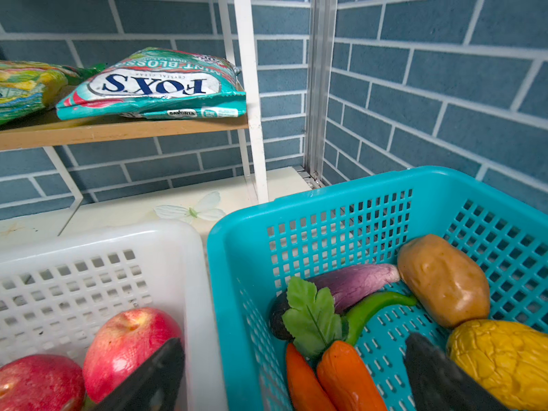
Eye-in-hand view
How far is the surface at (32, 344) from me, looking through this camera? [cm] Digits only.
17.5

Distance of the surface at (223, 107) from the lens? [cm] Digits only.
20.0

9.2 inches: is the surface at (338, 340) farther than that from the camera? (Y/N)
N

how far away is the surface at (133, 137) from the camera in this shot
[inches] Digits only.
8.1

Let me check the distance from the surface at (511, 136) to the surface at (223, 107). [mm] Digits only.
254

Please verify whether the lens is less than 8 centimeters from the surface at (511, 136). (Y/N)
N

